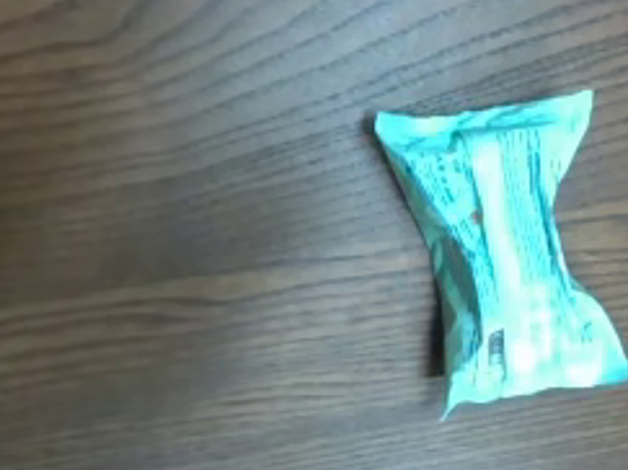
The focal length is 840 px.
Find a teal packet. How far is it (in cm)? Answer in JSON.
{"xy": [476, 161], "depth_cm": 33.6}
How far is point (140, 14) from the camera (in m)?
0.325
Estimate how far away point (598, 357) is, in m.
0.345
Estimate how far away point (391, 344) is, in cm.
36.0
